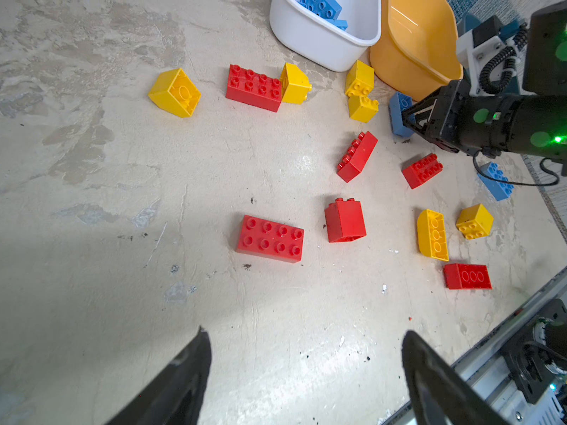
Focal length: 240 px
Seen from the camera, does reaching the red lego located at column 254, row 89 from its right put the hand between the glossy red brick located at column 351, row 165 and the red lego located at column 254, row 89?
yes
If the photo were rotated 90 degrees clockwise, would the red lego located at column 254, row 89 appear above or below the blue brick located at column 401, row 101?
above
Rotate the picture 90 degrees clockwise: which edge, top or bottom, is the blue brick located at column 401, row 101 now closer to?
bottom
